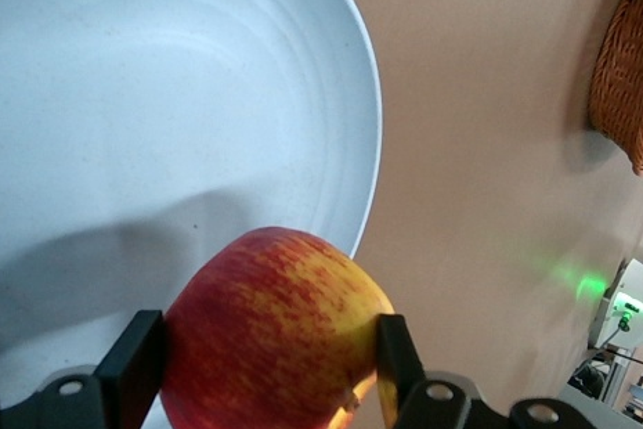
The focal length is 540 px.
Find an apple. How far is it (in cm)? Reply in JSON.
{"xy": [268, 371], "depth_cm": 13.0}
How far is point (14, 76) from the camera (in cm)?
13.5
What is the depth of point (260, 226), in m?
0.226
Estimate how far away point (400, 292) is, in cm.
36.6
